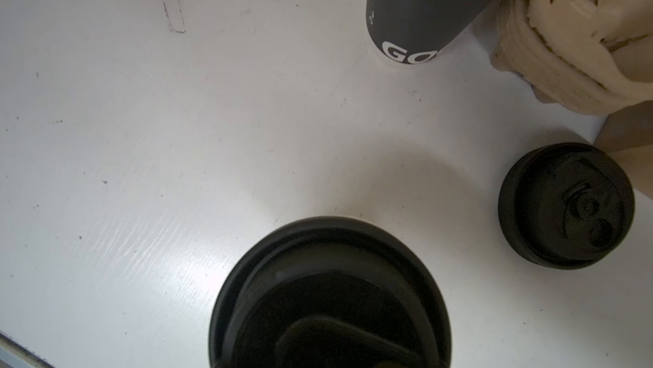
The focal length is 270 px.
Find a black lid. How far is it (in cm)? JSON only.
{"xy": [566, 201], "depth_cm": 19.0}
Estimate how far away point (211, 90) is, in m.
0.207
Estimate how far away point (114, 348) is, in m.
0.211
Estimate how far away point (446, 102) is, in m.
0.212
